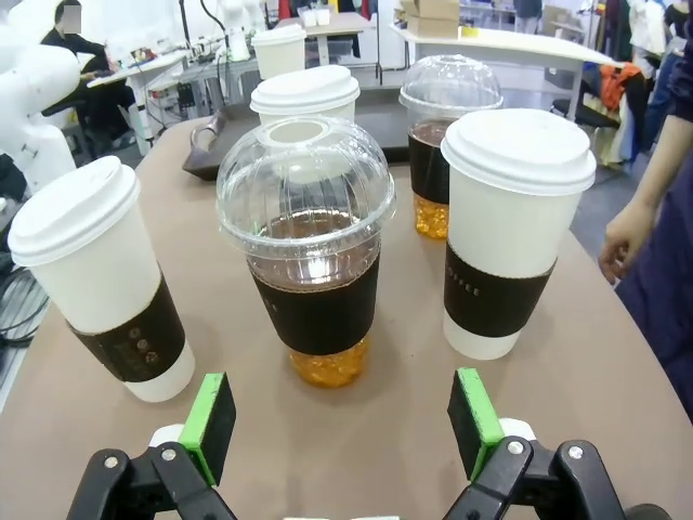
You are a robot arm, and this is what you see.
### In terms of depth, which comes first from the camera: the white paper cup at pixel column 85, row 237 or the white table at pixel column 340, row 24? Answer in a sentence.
Of the white paper cup at pixel column 85, row 237 and the white table at pixel column 340, row 24, the camera is closer to the white paper cup.

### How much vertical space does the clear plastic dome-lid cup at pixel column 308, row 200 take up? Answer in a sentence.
The clear plastic dome-lid cup at pixel column 308, row 200 stands 18 centimetres high.

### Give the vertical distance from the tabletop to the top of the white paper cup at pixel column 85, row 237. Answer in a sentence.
The top of the white paper cup at pixel column 85, row 237 is 17 centimetres above the tabletop.

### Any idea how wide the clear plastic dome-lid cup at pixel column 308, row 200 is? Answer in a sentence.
The clear plastic dome-lid cup at pixel column 308, row 200 is approximately 8 centimetres in width.

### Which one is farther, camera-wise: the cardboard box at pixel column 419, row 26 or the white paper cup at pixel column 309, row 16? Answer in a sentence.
Of the two, the cardboard box at pixel column 419, row 26 and the white paper cup at pixel column 309, row 16, the farther is the white paper cup.

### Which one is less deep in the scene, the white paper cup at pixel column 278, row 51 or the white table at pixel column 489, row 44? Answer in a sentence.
From the camera's viewpoint, the closer of the white paper cup at pixel column 278, row 51 and the white table at pixel column 489, row 44 is the white paper cup.

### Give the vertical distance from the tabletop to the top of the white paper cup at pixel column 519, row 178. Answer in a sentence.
The top of the white paper cup at pixel column 519, row 178 is 17 centimetres above the tabletop.

